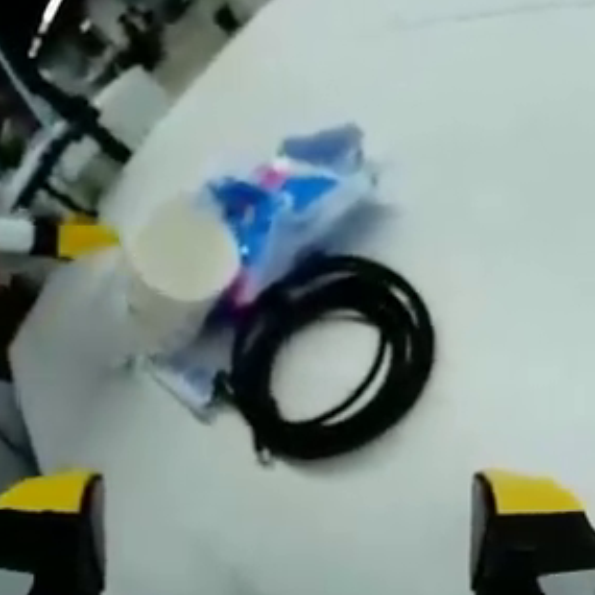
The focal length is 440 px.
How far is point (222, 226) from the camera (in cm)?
26.9
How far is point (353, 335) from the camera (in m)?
0.230
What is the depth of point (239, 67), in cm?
67.9
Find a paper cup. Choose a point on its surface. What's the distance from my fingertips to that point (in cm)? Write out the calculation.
Where the fingertips would meet: pixel (312, 460), depth ~ 12.8 cm
Paper cup: pixel (180, 259), depth ~ 24.2 cm
Ahead = object depth - fingertip depth = 24.2 - 12.8 = 11.4 cm
Right of the fingertips ~ -6.4 cm
Down from the fingertips ~ -6.7 cm
Straight-line distance = sqrt(ahead**2 + right**2 + down**2) = sqrt(11.4**2 + (-6.4)**2 + (-6.7)**2) = 14.7 cm
